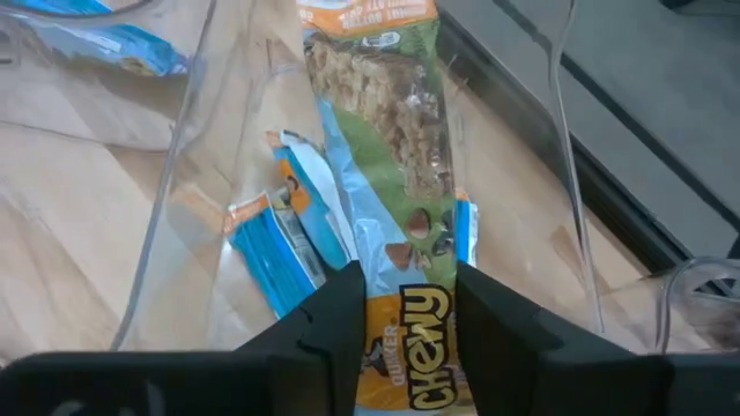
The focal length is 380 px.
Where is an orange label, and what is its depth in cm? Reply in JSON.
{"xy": [345, 17], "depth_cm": 10.9}
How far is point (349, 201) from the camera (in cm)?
10.3
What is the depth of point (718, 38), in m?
1.955
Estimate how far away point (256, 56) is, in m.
0.252
